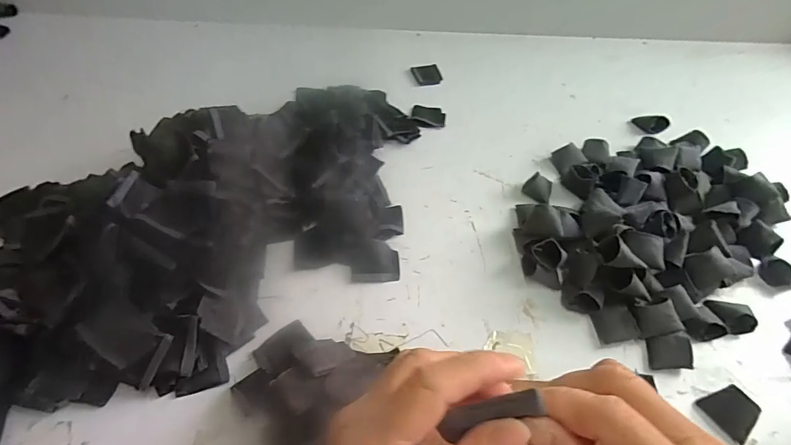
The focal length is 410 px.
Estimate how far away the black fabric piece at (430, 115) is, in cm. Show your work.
Endpoints: (410, 114), (446, 119)
Real size ~ 5.7 cm
Size in the image = sqrt((446 - 410)**2 + (119 - 114)**2) = 36 px
Depth = focal length * real size / size in the image = 410 * 5.7 / 36 = 64.9 cm
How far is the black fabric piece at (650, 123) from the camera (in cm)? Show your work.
Endpoints: (631, 123), (670, 120)
Real size ~ 6.0 cm
Size in the image = sqrt((670 - 631)**2 + (123 - 120)**2) = 39 px
Depth = focal length * real size / size in the image = 410 * 6.0 / 39 = 63.1 cm
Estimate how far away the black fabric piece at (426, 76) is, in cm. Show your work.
Endpoints: (413, 77), (441, 73)
Real size ~ 4.9 cm
Size in the image = sqrt((441 - 413)**2 + (77 - 73)**2) = 28 px
Depth = focal length * real size / size in the image = 410 * 4.9 / 28 = 71.8 cm
